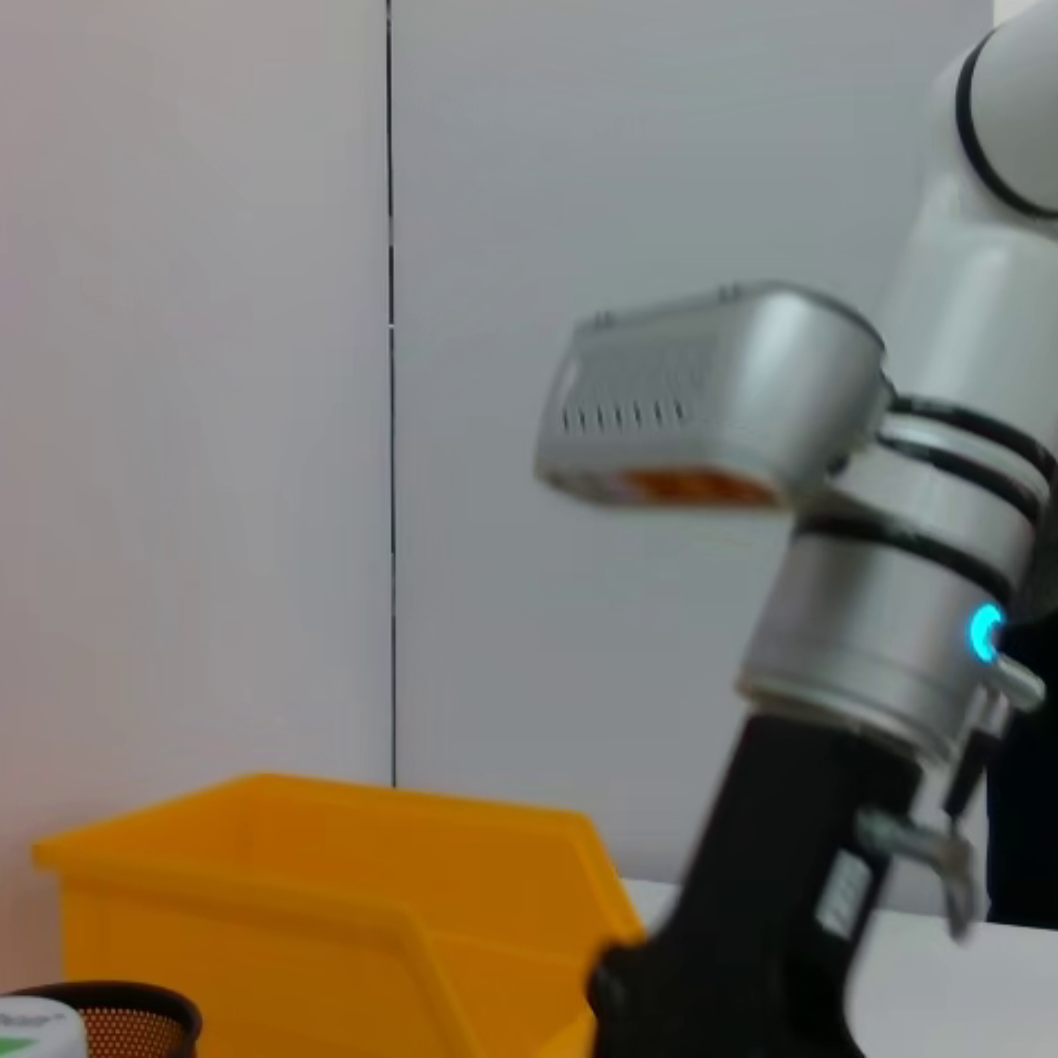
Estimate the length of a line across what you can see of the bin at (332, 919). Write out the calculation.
True span ≈ 23.3 cm
Edge pixels: (63, 916), (636, 916)
Span in pixels = 636 - 63 = 573 px
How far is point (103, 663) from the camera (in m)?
0.680
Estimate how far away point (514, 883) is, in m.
0.588
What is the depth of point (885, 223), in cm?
86.1
